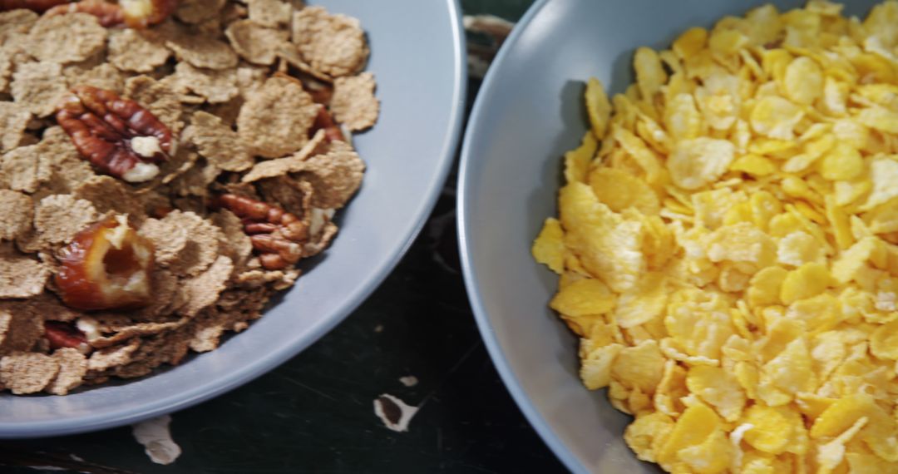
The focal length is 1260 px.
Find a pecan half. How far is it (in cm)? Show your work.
Location: (115, 133)
Opposite edges: (63, 101), (160, 161)
Apparent span = sqrt((160 - 63)^2 + (161 - 101)^2) = 114 px
Actual span ≈ 2.9 cm
Distance = focal length * actual span / apparent span = 1260 * 2.9 / 114 = 32.1 cm
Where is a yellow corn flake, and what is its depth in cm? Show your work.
Location: (584, 298)
Opposite edges: (549, 303), (614, 295)
Apparent span = sqrt((614 - 549)^2 + (303 - 295)^2) = 65 px
Actual span ≈ 1.7 cm
Distance = focal length * actual span / apparent span = 1260 * 1.7 / 65 = 33.0 cm
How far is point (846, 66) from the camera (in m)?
0.344
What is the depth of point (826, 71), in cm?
34.1
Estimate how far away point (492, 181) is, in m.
0.325
